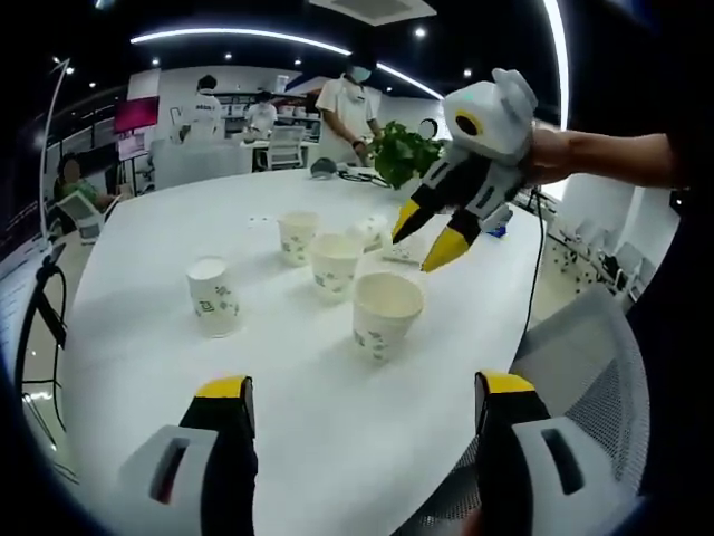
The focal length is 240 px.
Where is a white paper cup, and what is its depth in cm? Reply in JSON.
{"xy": [387, 300], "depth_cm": 23.9}
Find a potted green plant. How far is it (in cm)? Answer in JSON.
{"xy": [405, 155], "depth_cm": 73.9}
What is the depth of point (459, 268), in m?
0.510
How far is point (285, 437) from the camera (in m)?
0.176
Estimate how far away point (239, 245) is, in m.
0.443
